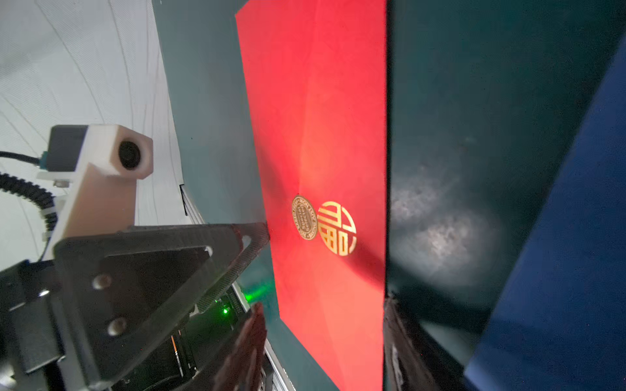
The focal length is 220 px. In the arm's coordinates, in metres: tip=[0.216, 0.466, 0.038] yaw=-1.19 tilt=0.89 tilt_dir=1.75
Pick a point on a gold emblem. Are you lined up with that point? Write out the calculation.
Gold emblem: pixel (335, 232)
Going straight down, the gripper lands at: (354, 291)
Offset right in the picture ≈ -0.013 m
Offset up in the picture ≈ 0.026 m
Picture right, in the arm's axes = (cos(yaw), sin(yaw)) = (cos(-1.19), sin(-1.19)) = (0.372, -0.928)
Picture up, in the arm's axes = (-sin(yaw), cos(yaw)) = (0.928, 0.372)
Move = offset right · picture right + offset up · picture up = -0.013 · (0.372, -0.928) + 0.026 · (0.928, 0.372) = (0.019, 0.022) m
Goal = tip + move = (0.216, 0.466) + (0.019, 0.022) = (0.235, 0.488) m
Distance to move = √(0.019² + 0.022²) = 0.029 m
Lined up (within 0.02 m)? 0.029 ≥ 0.02, so no
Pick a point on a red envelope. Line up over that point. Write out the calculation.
Red envelope: pixel (314, 45)
Going straight down, the gripper lands at: (354, 291)
Offset right in the picture ≈ -0.024 m
Offset up in the picture ≈ 0.104 m
Picture right, in the arm's axes = (cos(yaw), sin(yaw)) = (cos(-1.19), sin(-1.19)) = (0.372, -0.928)
Picture up, in the arm's axes = (-sin(yaw), cos(yaw)) = (0.928, 0.372)
Move = offset right · picture right + offset up · picture up = -0.024 · (0.372, -0.928) + 0.104 · (0.928, 0.372) = (0.088, 0.061) m
Goal = tip + move = (0.216, 0.466) + (0.088, 0.061) = (0.304, 0.527) m
Distance to move = √(0.088² + 0.061²) = 0.107 m
Lined up before moving (within 0.02 m)? 0.107 ≥ 0.02, so no
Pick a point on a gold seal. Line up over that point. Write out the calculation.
Gold seal: pixel (303, 212)
Going straight down, the gripper lands at: (354, 291)
Offset right in the picture ≈ -0.040 m
Offset up in the picture ≈ 0.028 m
Picture right, in the arm's axes = (cos(yaw), sin(yaw)) = (cos(-1.19), sin(-1.19)) = (0.372, -0.928)
Picture up, in the arm's axes = (-sin(yaw), cos(yaw)) = (0.928, 0.372)
Move = offset right · picture right + offset up · picture up = -0.040 · (0.372, -0.928) + 0.028 · (0.928, 0.372) = (0.011, 0.048) m
Goal = tip + move = (0.216, 0.466) + (0.011, 0.048) = (0.227, 0.514) m
Distance to move = √(0.011² + 0.048²) = 0.049 m
Lined up before moving (within 0.02 m)? 0.049 ≥ 0.02, so no
